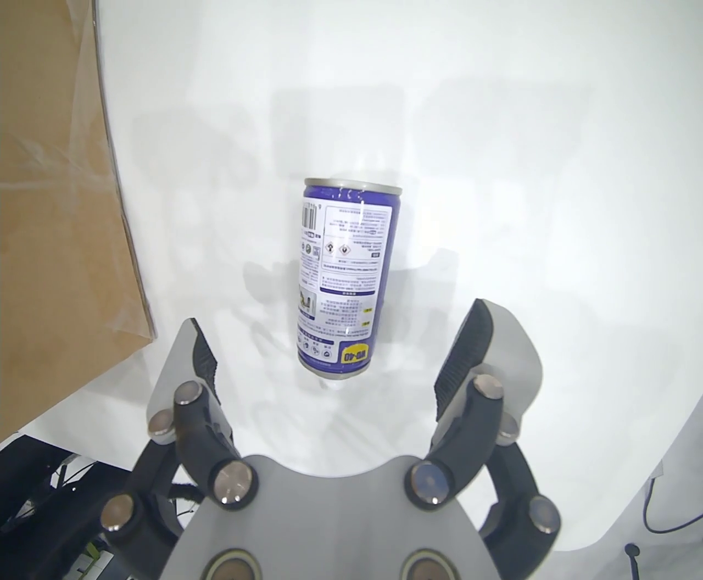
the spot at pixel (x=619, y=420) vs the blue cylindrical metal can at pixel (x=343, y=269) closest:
the blue cylindrical metal can at pixel (x=343, y=269)
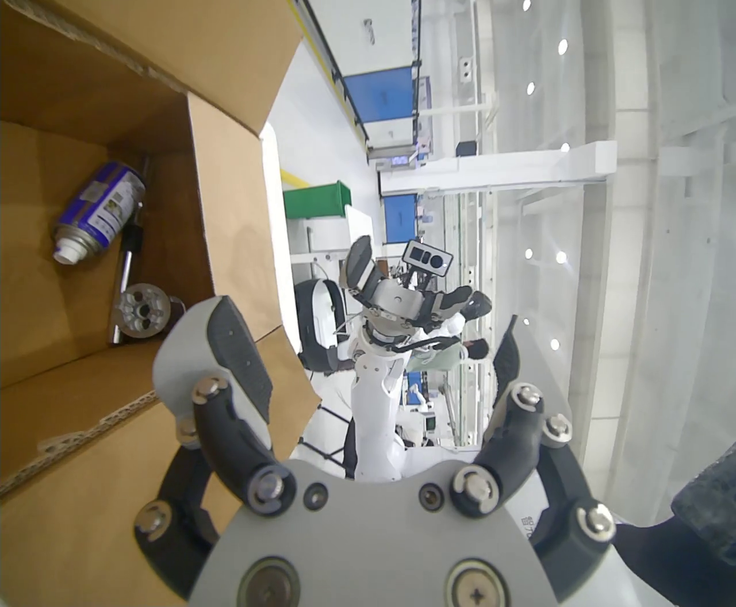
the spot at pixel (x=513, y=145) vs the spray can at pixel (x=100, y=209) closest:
the spray can at pixel (x=100, y=209)
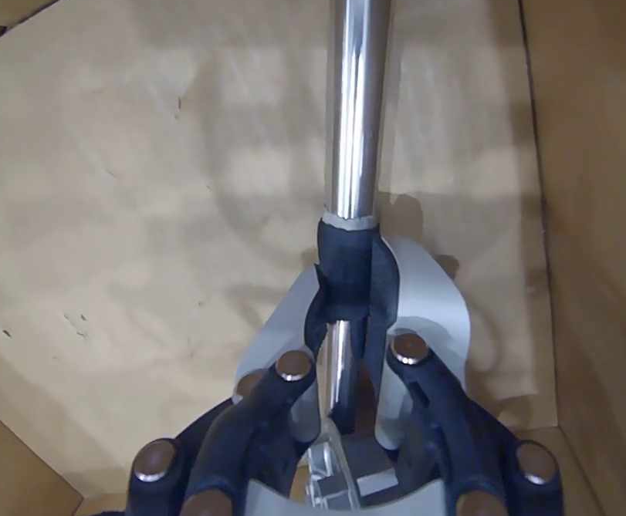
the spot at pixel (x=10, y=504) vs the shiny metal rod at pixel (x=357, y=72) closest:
the shiny metal rod at pixel (x=357, y=72)
